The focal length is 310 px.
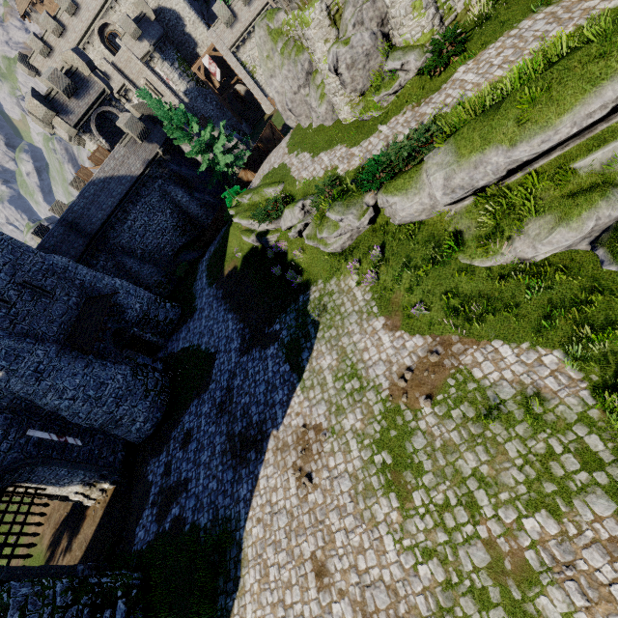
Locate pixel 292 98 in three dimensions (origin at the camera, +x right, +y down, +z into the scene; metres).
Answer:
(-1.17, -14.49, 21.31)

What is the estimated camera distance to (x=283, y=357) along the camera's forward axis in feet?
48.6

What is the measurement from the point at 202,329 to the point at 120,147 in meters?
18.7

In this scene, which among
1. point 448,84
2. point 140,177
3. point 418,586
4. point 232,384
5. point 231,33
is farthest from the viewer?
point 231,33

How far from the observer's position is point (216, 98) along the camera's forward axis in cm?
4394

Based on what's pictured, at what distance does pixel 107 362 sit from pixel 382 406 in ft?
58.4

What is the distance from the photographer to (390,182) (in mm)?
12430

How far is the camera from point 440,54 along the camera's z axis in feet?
42.7

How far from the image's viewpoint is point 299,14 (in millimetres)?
16641

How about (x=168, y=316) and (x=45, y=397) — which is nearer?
(x=45, y=397)

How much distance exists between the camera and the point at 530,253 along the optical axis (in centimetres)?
934

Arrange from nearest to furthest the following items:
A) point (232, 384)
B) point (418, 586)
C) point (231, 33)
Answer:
1. point (418, 586)
2. point (232, 384)
3. point (231, 33)

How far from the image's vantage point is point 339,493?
9.86 meters

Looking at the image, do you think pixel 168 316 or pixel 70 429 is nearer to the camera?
pixel 70 429

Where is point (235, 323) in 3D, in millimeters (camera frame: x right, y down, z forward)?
(-4781, 906, 20000)

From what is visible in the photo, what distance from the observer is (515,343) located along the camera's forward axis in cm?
880

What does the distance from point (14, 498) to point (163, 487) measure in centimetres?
2769

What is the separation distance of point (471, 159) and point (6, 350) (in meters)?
22.3

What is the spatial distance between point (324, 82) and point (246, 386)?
17146mm

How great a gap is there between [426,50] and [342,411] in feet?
51.8

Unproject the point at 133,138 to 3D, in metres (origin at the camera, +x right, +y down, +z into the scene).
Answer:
(-15.70, -15.27, 27.69)

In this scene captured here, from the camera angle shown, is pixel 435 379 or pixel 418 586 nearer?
pixel 418 586

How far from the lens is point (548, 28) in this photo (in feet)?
32.7
